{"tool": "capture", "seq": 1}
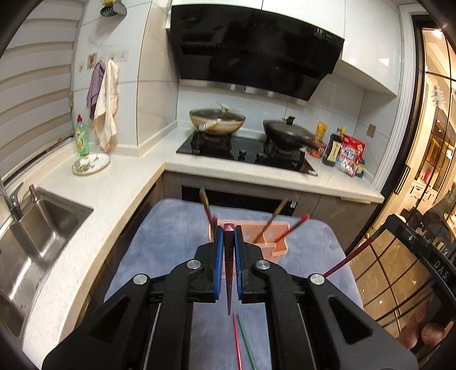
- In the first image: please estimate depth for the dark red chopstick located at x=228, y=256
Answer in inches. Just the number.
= 4.6
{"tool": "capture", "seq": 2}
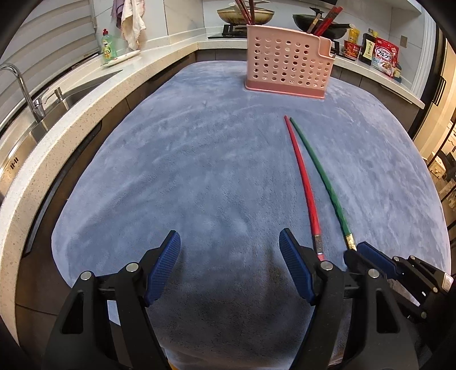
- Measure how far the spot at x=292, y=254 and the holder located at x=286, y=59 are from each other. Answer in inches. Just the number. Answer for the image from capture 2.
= 13.3
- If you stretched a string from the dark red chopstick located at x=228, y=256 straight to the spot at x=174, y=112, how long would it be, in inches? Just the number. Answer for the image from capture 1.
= 49.0
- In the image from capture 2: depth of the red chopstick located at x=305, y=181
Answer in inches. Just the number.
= 7.2
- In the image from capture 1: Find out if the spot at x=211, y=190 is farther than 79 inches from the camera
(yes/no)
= No
